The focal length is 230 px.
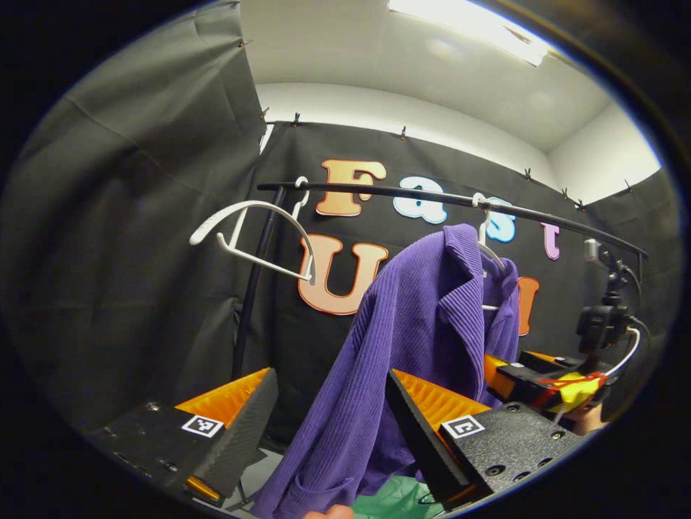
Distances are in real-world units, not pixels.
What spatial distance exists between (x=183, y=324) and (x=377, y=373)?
2.359ft

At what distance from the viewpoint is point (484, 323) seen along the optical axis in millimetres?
305

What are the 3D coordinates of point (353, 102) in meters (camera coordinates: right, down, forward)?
(0.086, -1.552, 1.571)

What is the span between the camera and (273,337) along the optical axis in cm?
84.9

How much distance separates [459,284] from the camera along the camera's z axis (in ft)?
0.698

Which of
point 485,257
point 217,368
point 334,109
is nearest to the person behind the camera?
point 485,257

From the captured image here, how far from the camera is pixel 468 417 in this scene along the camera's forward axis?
0.066 meters

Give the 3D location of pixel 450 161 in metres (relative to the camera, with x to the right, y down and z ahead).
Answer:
(0.513, -0.542, 0.944)

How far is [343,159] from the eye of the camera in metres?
0.933

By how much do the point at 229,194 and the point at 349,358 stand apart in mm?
876

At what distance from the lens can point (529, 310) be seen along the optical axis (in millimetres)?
746

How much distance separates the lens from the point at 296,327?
829 mm

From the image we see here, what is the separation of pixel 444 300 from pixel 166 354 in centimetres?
75.0

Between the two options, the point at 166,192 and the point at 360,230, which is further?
the point at 360,230

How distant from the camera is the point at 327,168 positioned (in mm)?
921

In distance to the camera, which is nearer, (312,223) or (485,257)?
(485,257)

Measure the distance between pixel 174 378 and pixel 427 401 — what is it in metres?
0.812
